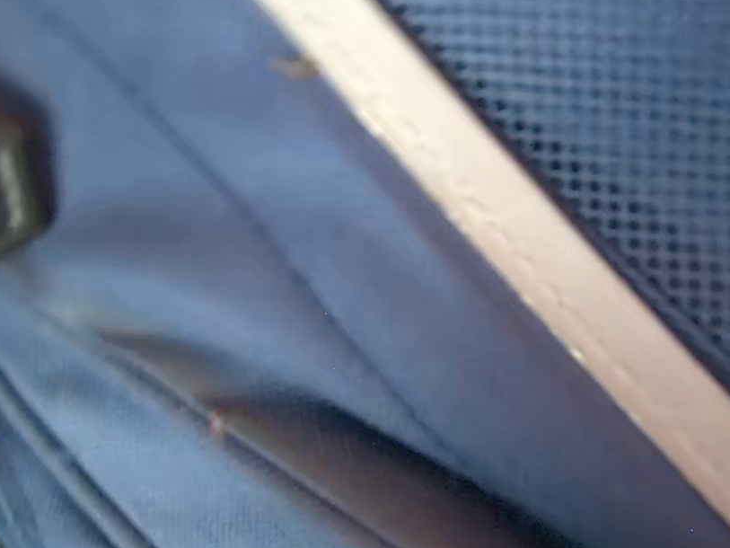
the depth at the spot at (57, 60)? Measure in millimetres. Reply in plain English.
The depth of the spot at (57, 60) is 67mm.

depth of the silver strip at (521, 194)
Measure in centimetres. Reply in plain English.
Measured from the camera, the silver strip at (521, 194) is 6.1cm away.

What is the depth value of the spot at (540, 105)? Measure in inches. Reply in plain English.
In camera coordinates, the spot at (540, 105) has a depth of 2.3in.

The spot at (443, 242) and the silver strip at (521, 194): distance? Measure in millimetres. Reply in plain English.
Between the spot at (443, 242) and the silver strip at (521, 194), the distance is 10mm.

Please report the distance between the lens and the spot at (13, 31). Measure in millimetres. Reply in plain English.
In camera coordinates, the spot at (13, 31) has a depth of 67mm.

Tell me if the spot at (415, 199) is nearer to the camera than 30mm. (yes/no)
No.

